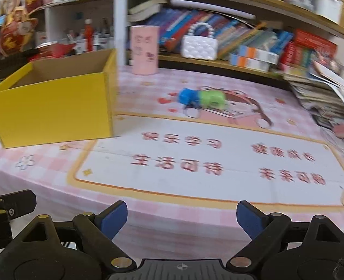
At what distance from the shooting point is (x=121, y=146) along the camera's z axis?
323 millimetres

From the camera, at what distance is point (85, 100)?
0.290 m

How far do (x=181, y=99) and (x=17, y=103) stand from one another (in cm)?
34.1

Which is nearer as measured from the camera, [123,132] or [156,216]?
[156,216]

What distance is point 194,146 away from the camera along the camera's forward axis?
333mm

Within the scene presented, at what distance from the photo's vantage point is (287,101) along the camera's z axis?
1.826ft

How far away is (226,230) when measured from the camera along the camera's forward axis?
0.214m

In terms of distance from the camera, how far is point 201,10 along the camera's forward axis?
0.643 meters

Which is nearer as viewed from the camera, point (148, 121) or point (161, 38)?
point (148, 121)

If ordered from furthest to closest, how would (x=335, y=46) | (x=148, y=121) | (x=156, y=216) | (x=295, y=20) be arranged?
(x=295, y=20)
(x=335, y=46)
(x=148, y=121)
(x=156, y=216)

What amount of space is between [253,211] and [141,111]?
0.351 m

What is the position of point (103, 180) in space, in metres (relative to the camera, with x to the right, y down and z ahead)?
(-0.093, 0.054, 0.262)

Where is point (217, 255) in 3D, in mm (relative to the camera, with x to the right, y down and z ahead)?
(57, 145, 224)

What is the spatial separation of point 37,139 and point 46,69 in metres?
0.222

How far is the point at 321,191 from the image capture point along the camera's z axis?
0.258 metres

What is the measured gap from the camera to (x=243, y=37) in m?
0.659

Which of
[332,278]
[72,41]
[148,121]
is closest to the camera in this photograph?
[332,278]

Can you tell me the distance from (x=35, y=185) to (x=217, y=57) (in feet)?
2.336

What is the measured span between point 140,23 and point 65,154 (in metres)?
0.628

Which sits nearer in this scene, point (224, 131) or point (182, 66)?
point (224, 131)

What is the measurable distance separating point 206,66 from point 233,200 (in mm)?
571

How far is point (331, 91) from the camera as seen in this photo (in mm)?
467

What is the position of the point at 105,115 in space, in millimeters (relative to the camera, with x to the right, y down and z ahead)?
(-106, -41, 313)
